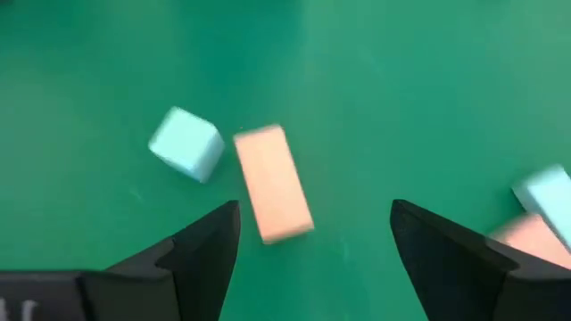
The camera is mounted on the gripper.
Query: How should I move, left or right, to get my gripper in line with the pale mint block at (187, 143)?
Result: I'm going with left.
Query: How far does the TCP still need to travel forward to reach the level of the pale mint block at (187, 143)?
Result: 0.069 m or so.
